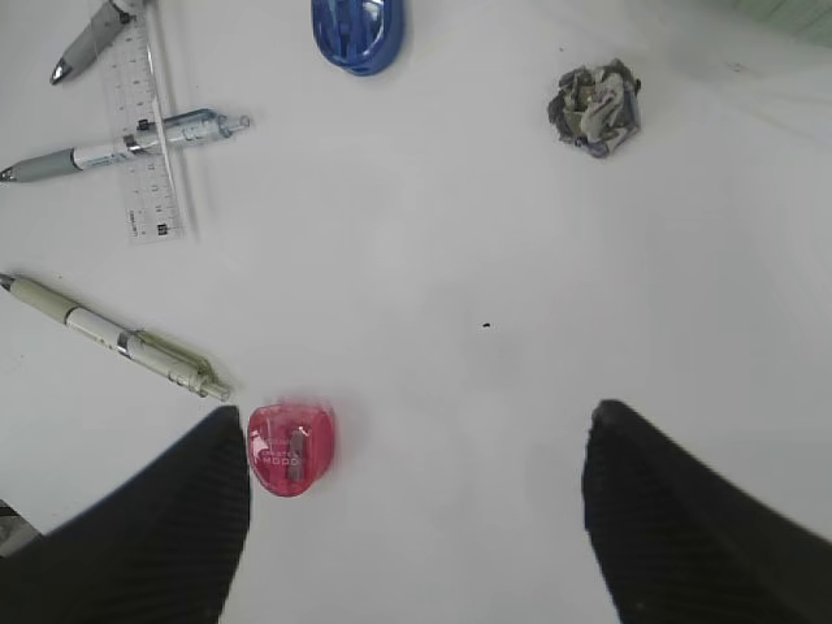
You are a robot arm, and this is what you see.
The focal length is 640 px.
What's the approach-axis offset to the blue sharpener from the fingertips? 185 millimetres.
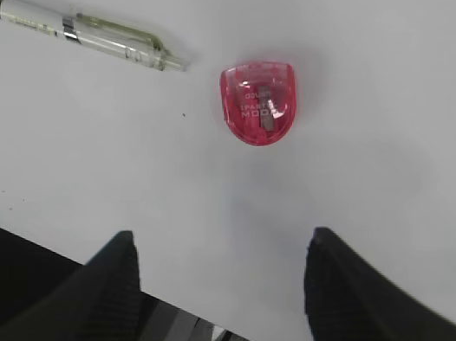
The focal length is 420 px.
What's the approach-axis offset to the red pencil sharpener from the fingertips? 99 millimetres.
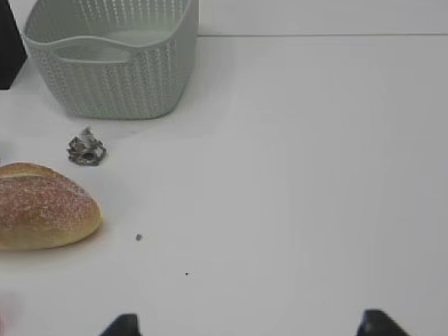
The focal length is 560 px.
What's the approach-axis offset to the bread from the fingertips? 290 millimetres.
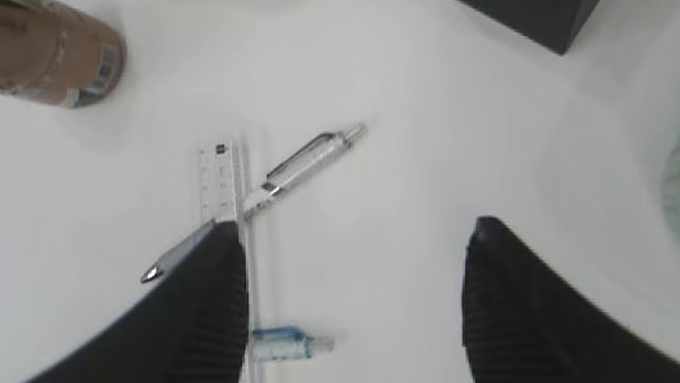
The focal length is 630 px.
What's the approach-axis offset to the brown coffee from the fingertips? 191 millimetres.
